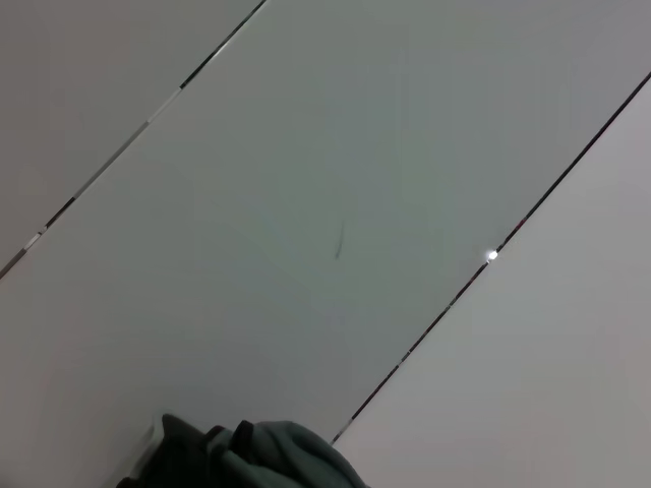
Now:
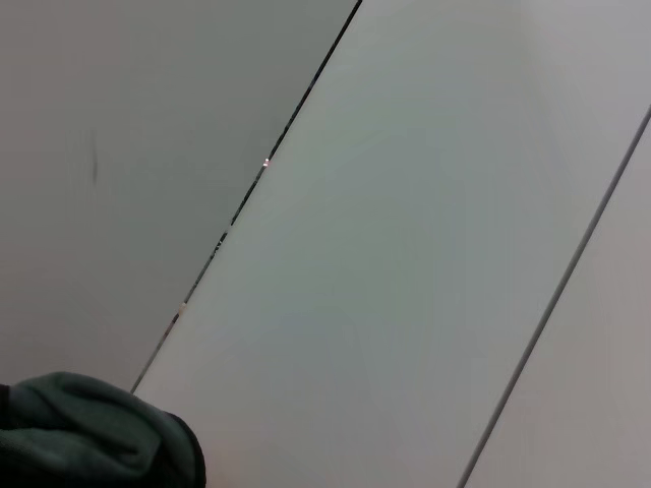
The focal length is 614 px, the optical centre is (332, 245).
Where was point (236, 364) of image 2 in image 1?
[430, 454]
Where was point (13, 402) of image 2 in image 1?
[254, 439]
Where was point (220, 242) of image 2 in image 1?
[426, 332]
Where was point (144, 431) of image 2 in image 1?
out of view
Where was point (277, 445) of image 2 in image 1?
out of view
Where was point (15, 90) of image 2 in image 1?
[293, 174]
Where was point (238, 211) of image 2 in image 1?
[448, 307]
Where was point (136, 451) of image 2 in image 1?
out of view
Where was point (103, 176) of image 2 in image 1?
[343, 255]
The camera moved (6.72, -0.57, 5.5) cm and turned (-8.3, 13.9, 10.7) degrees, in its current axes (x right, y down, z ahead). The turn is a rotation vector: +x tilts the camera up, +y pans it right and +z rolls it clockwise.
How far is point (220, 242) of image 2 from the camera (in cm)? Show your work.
In image 1: (426, 332)
Lens distortion: small
Without the rotation = (426, 332) rotated by (8.3, -13.9, -10.7) degrees = (283, 237)
Shift in x = 283 - 220 = 63 px
Pixels from centre = 283 - 332 = -49 px
Depth = (focal length · move right - pixels from centre · move ahead) / shift = (614 · 6.72 - (-49) · 5.5) / 63 = (4126.08 - (-269.5)) / 63 = 4395.58 / 63 = 69.8 cm
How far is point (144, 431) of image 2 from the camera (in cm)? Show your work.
In image 1: out of view, so can't triangulate
Estimated depth ≈ 48.7 cm
